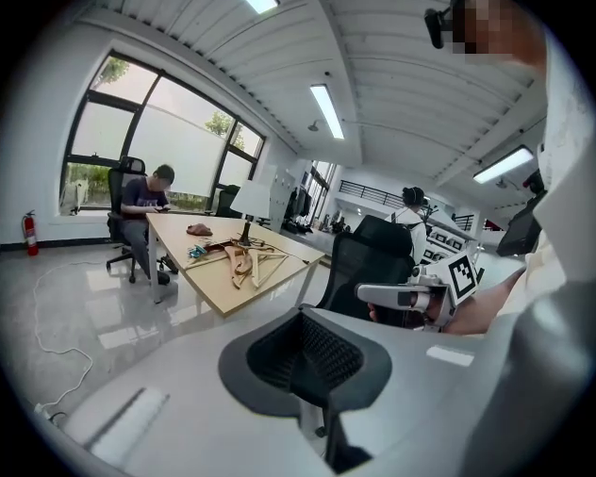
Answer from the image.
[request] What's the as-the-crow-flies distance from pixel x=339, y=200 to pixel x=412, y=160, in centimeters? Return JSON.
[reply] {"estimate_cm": 291.4}
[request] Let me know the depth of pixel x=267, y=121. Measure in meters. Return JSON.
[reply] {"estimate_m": 2.493}
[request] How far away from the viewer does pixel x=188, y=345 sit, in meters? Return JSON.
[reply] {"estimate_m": 0.687}
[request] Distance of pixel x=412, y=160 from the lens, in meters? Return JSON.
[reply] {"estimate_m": 2.346}
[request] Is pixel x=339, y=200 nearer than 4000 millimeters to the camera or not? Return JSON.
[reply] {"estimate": false}
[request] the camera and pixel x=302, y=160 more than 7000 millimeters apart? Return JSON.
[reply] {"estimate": false}
